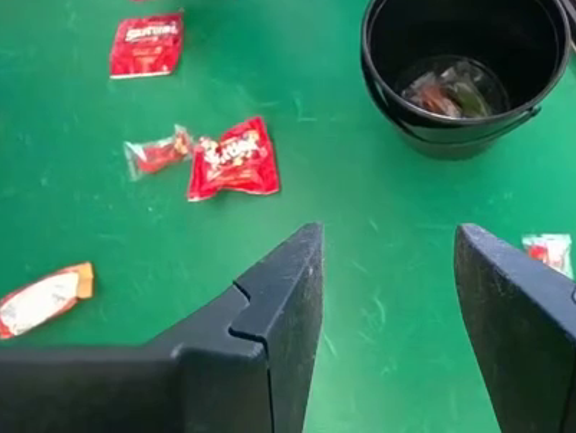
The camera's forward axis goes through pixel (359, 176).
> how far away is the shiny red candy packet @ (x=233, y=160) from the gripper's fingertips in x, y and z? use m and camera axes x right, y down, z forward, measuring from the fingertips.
(-0.123, -0.028, 0.317)
